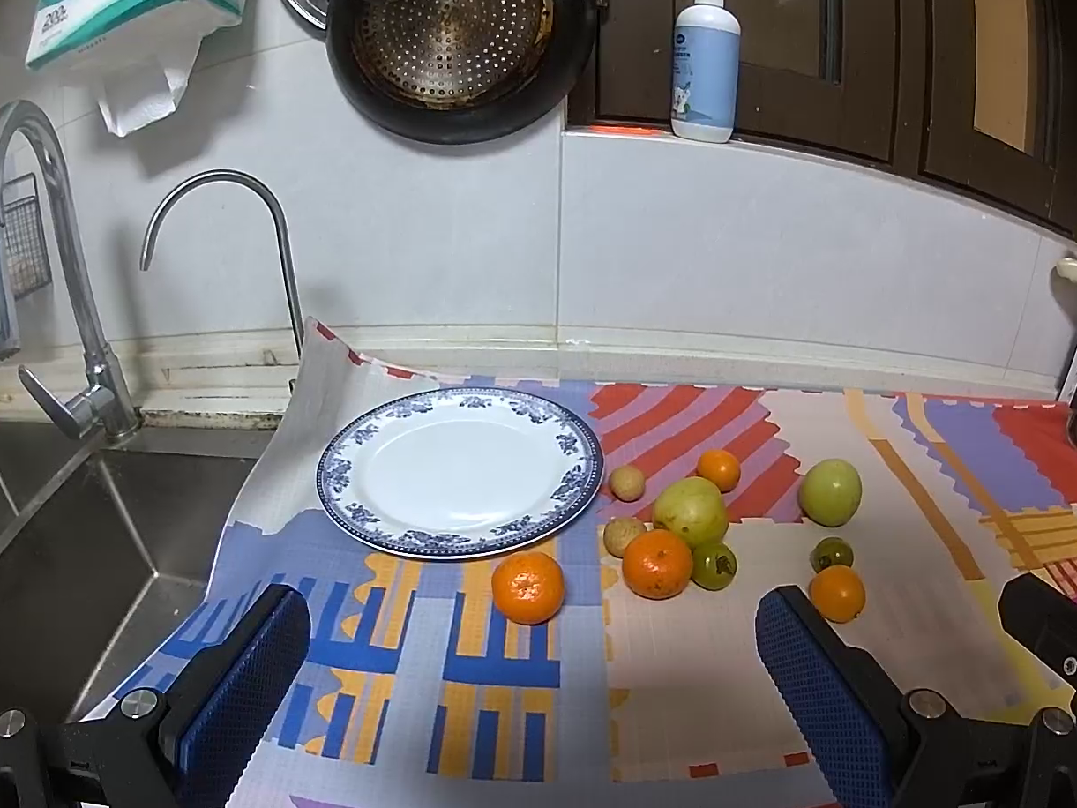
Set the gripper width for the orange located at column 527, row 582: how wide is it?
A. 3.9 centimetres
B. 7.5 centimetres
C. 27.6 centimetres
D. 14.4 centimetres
A. 3.9 centimetres

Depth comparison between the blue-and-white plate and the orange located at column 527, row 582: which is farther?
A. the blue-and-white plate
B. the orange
A. the blue-and-white plate

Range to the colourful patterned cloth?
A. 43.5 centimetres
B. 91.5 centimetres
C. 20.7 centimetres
C. 20.7 centimetres

